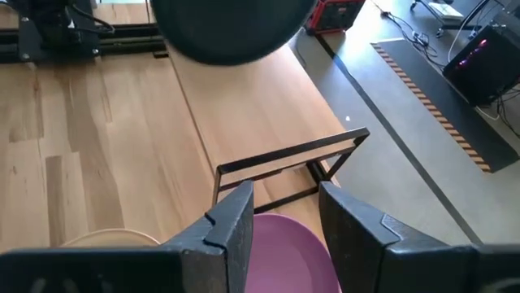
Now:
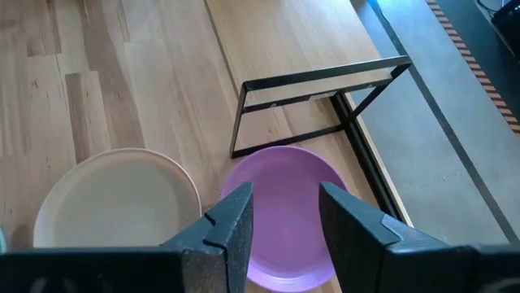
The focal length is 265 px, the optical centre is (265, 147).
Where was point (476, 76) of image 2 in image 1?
[440, 122]
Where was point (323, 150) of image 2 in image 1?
[302, 214]
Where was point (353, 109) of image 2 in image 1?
[326, 171]
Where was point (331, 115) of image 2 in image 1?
[307, 178]
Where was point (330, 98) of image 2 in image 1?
[304, 162]
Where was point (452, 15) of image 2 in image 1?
[410, 71]
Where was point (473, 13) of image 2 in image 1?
[426, 68]
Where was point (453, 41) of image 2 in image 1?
[414, 93]
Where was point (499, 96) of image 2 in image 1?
[463, 138]
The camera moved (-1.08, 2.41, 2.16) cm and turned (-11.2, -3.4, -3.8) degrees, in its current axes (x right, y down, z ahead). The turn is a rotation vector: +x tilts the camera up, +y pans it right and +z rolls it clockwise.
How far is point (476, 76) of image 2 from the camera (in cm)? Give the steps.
Match in image 1: (440, 122)
Lens distortion: small
Without the rotation = (440, 122) rotated by (11.2, 3.4, 3.8) degrees = (474, 79)
Shift in y = 79 − 76 = 3 px, too small to triangulate
Estimated depth ≈ 187.0 cm
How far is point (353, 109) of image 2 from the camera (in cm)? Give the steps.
Match in image 1: (326, 171)
Lens distortion: small
Without the rotation = (326, 171) rotated by (11.2, 3.4, 3.8) degrees = (343, 124)
Shift in y = 124 − 109 = 15 px
Pixels from centre = 124 − 147 = -23 px
Depth = (focal length × move down − pixels from centre × move ahead) / shift = (265 × 2.41 − (-23) × 2.16) / 15 = (638.65 − (-49.68)) / 15 = 688.33 / 15 = 45.9 cm
